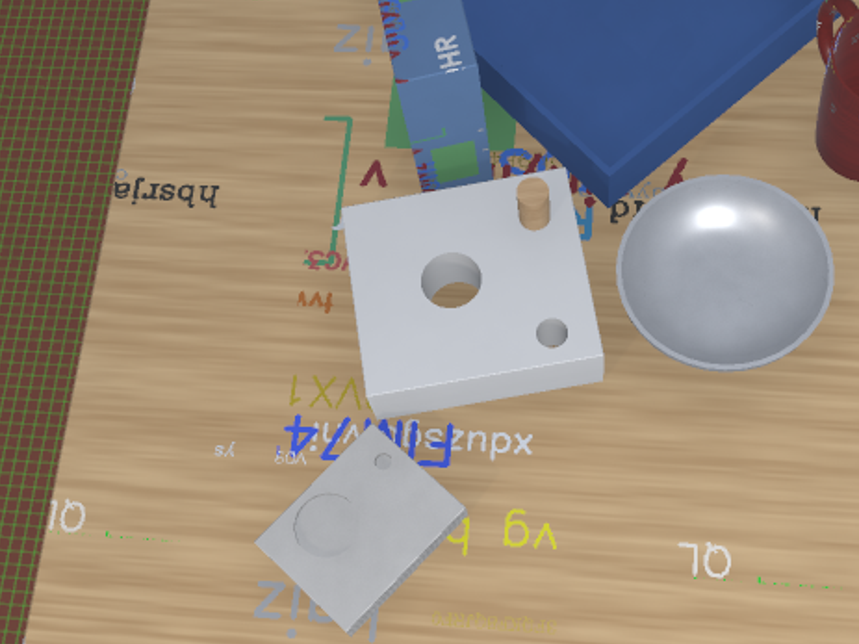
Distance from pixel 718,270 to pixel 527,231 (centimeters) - 11.9 cm
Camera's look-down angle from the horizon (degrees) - 66°
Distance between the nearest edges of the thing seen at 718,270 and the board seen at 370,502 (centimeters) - 14.0 cm
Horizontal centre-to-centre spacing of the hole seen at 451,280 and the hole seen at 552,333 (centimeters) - 6.7 cm
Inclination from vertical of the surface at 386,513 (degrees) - 90°
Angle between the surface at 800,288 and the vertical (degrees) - 48°
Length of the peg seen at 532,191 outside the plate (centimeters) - 3.0 cm
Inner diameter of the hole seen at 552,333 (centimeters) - 1.8 cm
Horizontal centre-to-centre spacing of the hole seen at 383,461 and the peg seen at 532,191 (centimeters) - 16.6 cm
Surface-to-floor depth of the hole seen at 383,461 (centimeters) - 0.4 cm
